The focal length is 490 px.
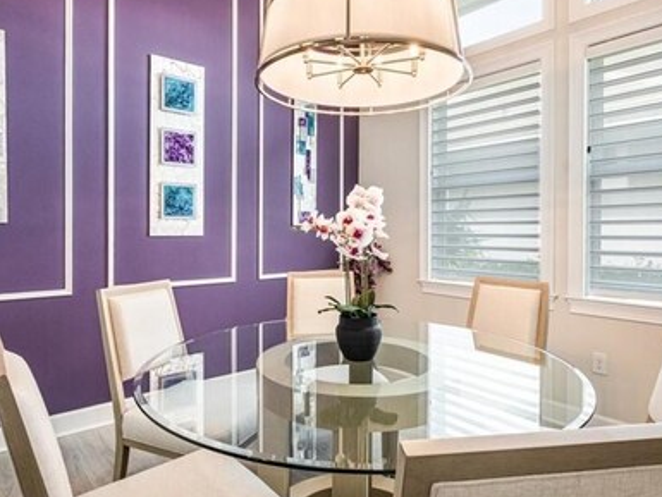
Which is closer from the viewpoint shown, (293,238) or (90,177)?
(90,177)

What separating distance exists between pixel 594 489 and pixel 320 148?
140 inches

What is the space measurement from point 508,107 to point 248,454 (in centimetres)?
286

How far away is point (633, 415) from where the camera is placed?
2.66m

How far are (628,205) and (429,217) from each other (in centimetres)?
141

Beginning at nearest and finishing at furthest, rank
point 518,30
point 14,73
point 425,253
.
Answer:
point 14,73
point 518,30
point 425,253

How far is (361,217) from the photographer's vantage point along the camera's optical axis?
5.66ft

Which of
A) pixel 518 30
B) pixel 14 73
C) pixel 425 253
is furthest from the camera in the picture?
pixel 425 253

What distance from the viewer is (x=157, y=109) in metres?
2.98

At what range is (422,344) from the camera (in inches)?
84.0

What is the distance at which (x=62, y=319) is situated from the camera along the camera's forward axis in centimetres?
270

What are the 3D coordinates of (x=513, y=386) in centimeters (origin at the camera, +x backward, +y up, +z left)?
(-164, -45, -60)

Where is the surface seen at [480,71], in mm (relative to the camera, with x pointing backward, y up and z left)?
(-3338, 1225, -1032)

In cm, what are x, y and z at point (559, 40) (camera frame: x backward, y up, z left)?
(-287, 124, -136)

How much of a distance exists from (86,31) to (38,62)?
0.34 metres

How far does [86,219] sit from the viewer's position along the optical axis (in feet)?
9.02

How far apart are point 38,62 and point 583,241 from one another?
10.3 feet

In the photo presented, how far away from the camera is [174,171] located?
10.1 feet

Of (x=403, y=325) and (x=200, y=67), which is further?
(x=200, y=67)

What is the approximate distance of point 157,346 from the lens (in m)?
2.14

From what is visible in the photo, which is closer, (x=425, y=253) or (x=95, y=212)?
(x=95, y=212)

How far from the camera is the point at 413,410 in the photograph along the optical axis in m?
1.43

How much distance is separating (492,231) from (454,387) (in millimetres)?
1991
